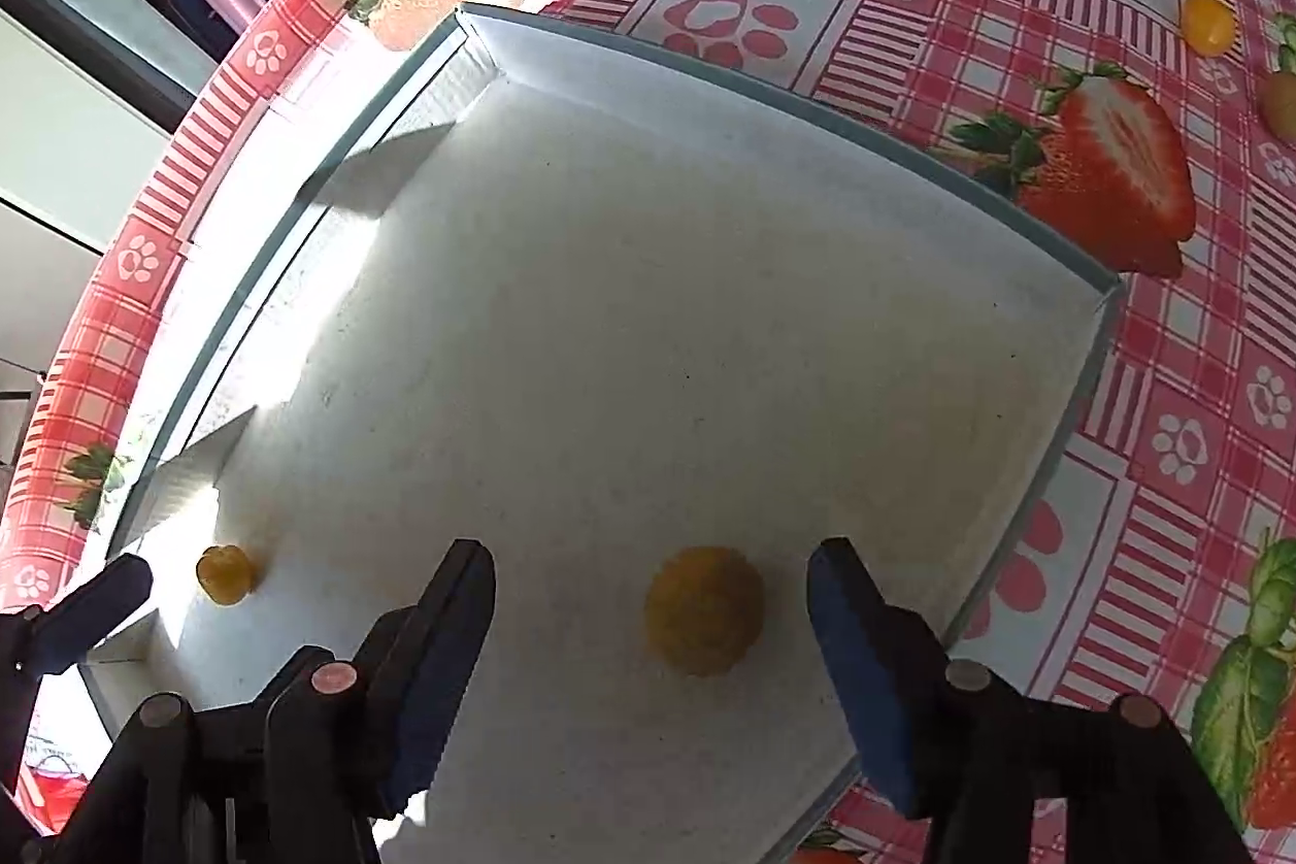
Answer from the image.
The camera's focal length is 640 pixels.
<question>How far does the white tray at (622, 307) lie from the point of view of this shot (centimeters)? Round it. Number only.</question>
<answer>16</answer>
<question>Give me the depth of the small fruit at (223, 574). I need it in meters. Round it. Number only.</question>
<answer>0.16</answer>
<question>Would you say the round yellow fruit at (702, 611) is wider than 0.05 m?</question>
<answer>nope</answer>
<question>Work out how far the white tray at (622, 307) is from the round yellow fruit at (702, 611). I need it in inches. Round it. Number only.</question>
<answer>3</answer>
